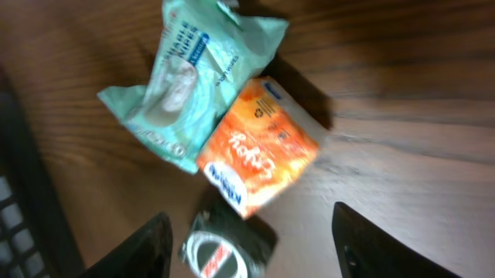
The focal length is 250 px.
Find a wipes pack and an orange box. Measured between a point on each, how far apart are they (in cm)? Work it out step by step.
Wipes pack: at (193, 85), depth ≈ 14.1 cm
Orange box: at (259, 147), depth ≈ 13.4 cm
Difference in the image plane ≈ 5.0 cm
Depth difference = 14.1 − 13.4 = 0.7 cm
Total distance = √(difference in the image plane² + depth difference²) = √(5.0² + 0.7²) = 5.0 cm
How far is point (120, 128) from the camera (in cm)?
23.8
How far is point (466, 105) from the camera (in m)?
0.113
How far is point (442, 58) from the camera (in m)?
0.112
